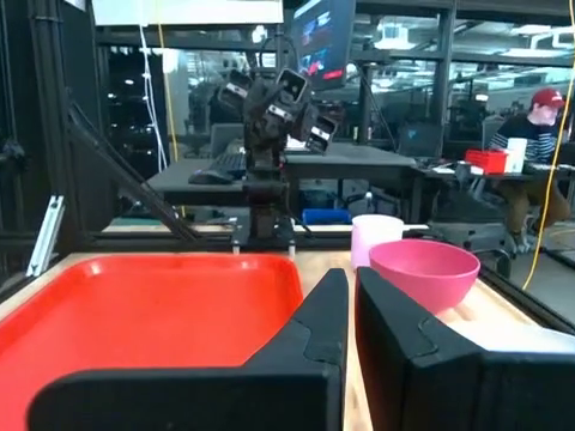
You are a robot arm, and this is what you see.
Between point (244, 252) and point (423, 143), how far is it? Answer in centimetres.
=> Straight line: 305.4 centimetres.
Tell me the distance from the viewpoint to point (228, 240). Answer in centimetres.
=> The camera is 78.1 centimetres from point (228, 240).
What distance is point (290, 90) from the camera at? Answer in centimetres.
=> Its depth is about 60.7 centimetres.
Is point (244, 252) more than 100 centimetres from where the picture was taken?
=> No.
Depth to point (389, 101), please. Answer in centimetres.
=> Its depth is about 401.2 centimetres.
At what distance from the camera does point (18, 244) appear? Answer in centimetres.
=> That's 72.0 centimetres.
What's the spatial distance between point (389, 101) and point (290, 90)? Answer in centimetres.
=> Close to 370.8 centimetres.
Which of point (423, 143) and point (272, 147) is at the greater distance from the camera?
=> That's point (423, 143).
